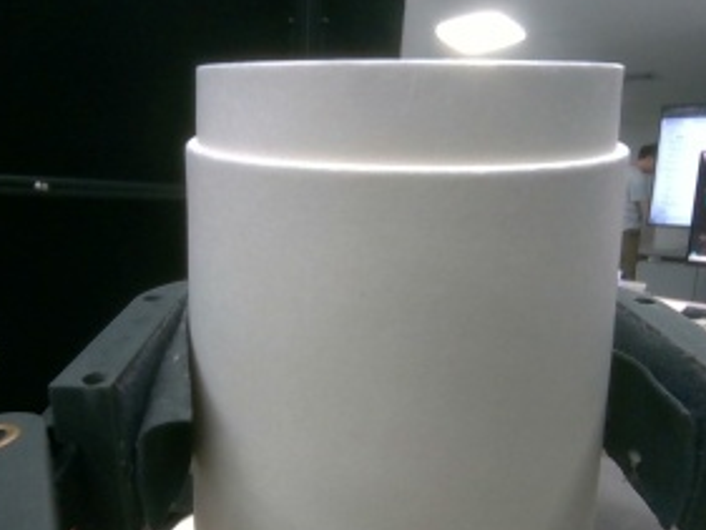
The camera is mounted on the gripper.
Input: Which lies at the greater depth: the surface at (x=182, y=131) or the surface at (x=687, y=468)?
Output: the surface at (x=182, y=131)
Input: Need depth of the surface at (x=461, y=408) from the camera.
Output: roughly 62 millimeters
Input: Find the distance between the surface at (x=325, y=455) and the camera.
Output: roughly 64 millimeters
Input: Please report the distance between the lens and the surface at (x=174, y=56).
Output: roughly 1294 millimeters
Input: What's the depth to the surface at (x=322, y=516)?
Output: roughly 65 millimeters
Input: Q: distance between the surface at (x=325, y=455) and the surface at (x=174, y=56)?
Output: roughly 1401 millimeters
